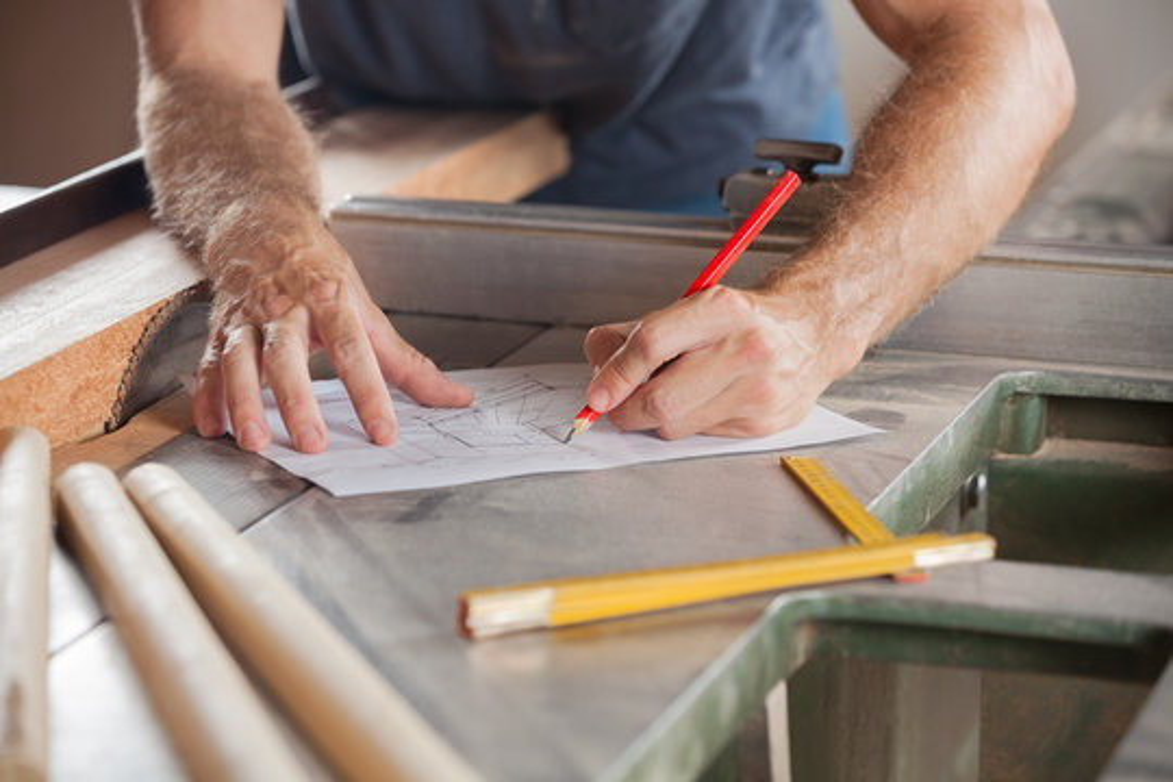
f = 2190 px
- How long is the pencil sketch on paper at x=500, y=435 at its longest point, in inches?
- 10.3 in or so.
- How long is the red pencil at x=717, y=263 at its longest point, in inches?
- 6.3 in or so.
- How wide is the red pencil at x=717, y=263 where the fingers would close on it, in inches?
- Probably around 0.3 in.
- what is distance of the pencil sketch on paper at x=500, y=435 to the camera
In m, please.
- Maybe 0.946 m.
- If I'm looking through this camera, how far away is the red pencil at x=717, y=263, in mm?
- 987 mm.
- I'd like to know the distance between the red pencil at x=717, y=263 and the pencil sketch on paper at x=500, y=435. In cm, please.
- Straight line: 13.0 cm.
